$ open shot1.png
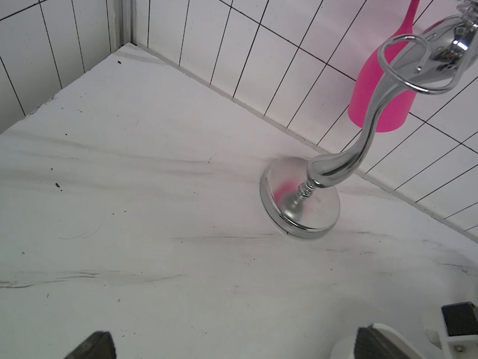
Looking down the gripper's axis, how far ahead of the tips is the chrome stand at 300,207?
Approx. 301 mm.
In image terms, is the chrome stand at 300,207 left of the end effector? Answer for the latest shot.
No.
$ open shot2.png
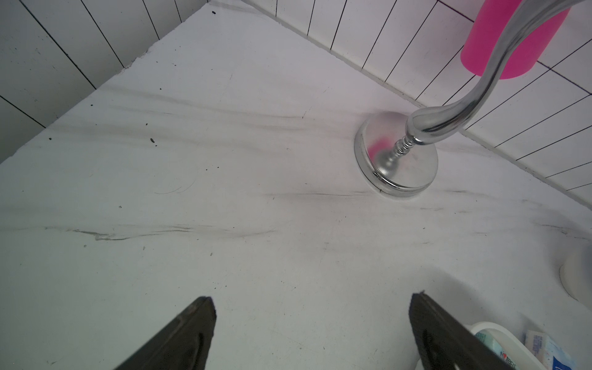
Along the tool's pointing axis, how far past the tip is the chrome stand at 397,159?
Approx. 253 mm.
